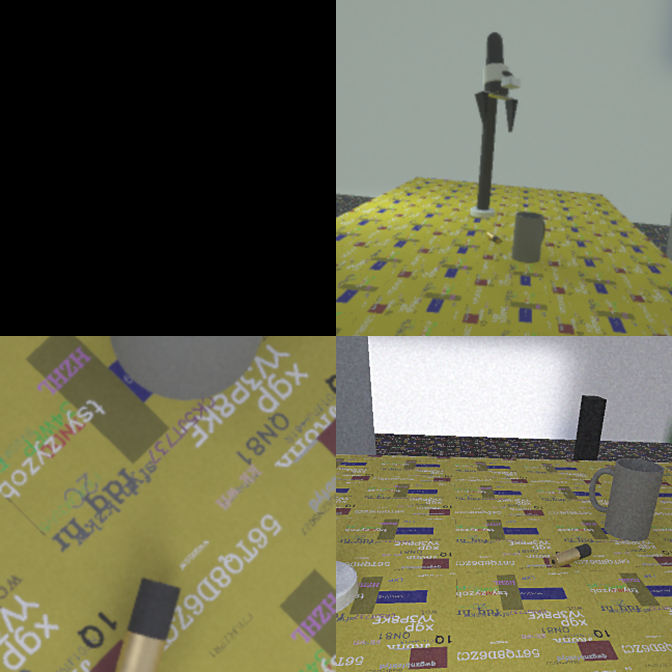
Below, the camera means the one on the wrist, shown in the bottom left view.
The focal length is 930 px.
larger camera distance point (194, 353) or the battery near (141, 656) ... the battery near (141, 656)
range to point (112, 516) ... 43.2 cm
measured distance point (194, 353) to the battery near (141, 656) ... 13.8 cm
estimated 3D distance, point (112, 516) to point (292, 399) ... 10.1 cm
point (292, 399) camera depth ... 43.7 cm
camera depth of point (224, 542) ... 43.1 cm
